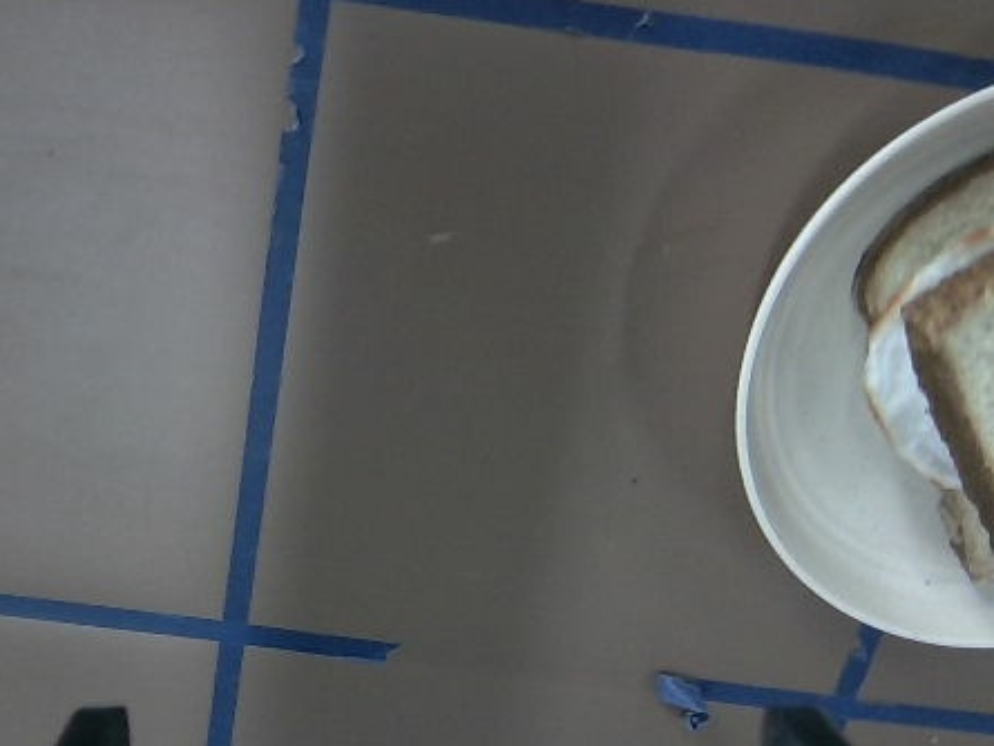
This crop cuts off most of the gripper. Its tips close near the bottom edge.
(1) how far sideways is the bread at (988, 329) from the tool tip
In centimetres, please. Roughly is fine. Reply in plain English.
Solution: About 17 cm to the right, I think.
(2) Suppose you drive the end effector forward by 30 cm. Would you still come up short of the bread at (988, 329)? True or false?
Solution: False.
